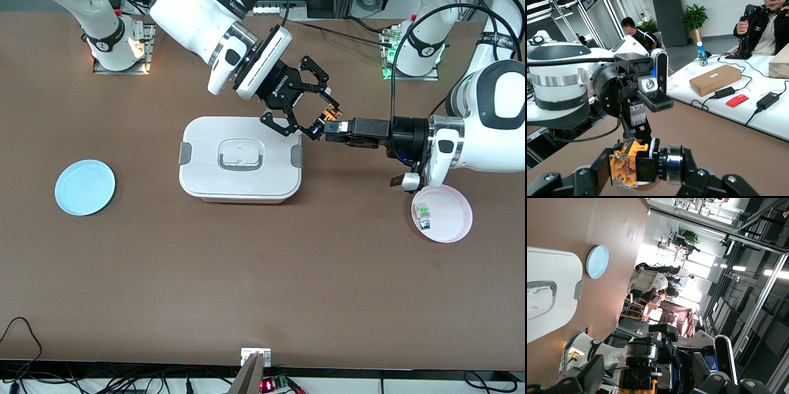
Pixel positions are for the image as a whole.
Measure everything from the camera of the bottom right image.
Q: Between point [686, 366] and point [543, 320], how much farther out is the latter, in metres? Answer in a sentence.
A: Point [543, 320] is more remote from the camera than point [686, 366] by 0.133 m.
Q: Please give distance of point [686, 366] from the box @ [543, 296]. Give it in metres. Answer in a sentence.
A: Point [686, 366] and the box @ [543, 296] are 0.377 m apart.
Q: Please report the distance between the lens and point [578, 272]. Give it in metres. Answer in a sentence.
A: Seen from the camera, point [578, 272] lies at a depth of 0.489 m.
